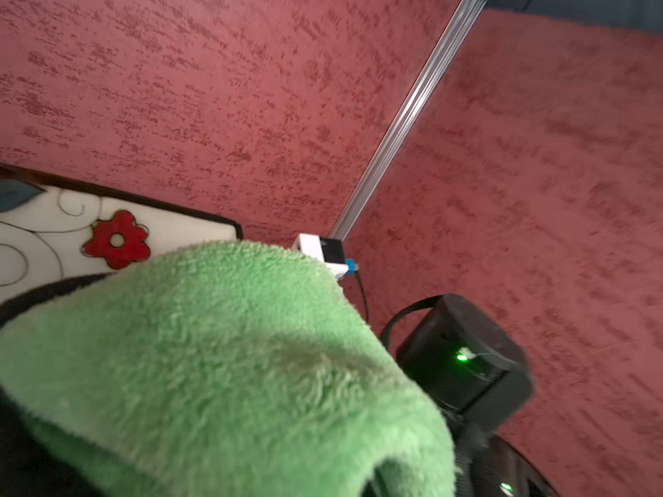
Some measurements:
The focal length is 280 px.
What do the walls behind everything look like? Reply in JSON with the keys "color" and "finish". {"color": "pinkish red", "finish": "mottled"}
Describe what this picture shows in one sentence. A fuzzy green cloth fills the foreground, with a black device showing a green light to its right and a white panel with a flower design to its left, in front of patterned reddish walls.
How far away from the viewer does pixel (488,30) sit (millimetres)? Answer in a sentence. As far as I can tell, pixel (488,30) is 613 mm from the camera.
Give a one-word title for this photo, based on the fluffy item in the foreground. Cloth
